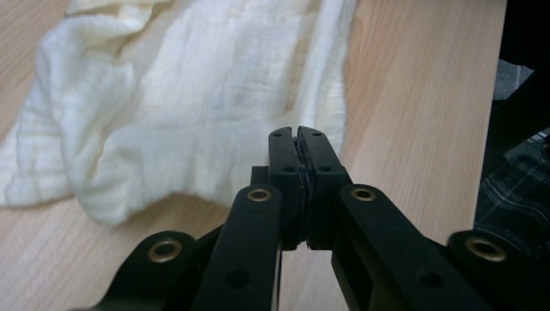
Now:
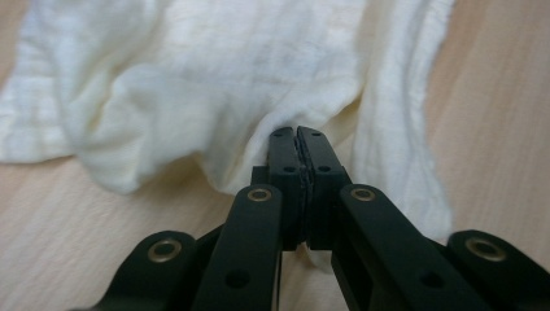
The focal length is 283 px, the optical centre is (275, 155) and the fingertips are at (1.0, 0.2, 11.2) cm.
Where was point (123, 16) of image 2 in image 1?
[110, 89]
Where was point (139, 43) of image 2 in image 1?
[121, 107]
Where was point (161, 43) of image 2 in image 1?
[139, 105]
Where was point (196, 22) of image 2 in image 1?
[166, 89]
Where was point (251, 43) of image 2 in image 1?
[209, 95]
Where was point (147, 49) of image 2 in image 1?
[127, 111]
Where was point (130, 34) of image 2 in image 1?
[115, 102]
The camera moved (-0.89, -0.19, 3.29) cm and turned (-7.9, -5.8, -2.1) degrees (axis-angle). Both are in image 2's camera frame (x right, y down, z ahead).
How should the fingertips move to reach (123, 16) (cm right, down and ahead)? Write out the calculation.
In image 1: (110, 89)
Lens distortion: small
Corrected for the turn = (110, 89) rotated by (7.9, 5.8, 2.1) degrees = (143, 45)
Parallax in y = 45 - 16 = 29 px
Pixels from centre = 45 - 155 = -110 px
Depth = (focal length × move down - pixels from centre × move ahead) / parallax = (283 × (-0.19) - (-110) × 3.29) / 29 = (-53.77 - (-361.9)) / 29 = 308.13 / 29 = 10.6 cm
Right of the camera = (x - centre x) × depth / focal length = (123 - 275) × 10.6 / 283 = -5.7 cm
Down from the camera = (y - centre y) × depth / focal length = (16 - 155) × 10.6 / 283 = -5.2 cm
From the fingertips = (right, down, depth) - fingertips = (-5.7, -5.2, 10.6) - (1.0, 0.2, 11.2) = (-6.7, -5.4, -0.6) cm
Is that point where the fingertips would close? no
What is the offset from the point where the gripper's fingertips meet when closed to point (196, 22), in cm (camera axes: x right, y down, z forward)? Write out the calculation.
In image 1: (166, 89)
Lens distortion: small
Corrected for the turn = (166, 89) rotated by (7.9, 5.8, 2.1) degrees = (197, 46)
Parallax in y = 46 - 22 = 24 px
Pixels from centre = 46 - 155 = -109 px
Depth = (focal length × move down - pixels from centre × move ahead) / parallax = (283 × (-0.19) - (-109) × 3.29) / 24 = (-53.77 - (-358.61)) / 24 = 304.84 / 24 = 12.7 cm
Right of the camera = (x - centre x) × depth / focal length = (196 - 275) × 12.7 / 283 = -3.5 cm
Down from the camera = (y - centre y) × depth / focal length = (22 - 155) × 12.7 / 283 = -6.0 cm
From the fingertips = (right, down, depth) - fingertips = (-3.5, -6.0, 12.7) - (1.0, 0.2, 11.2) = (-4.5, -6.2, 1.5) cm
Is that point where the fingertips would close? no
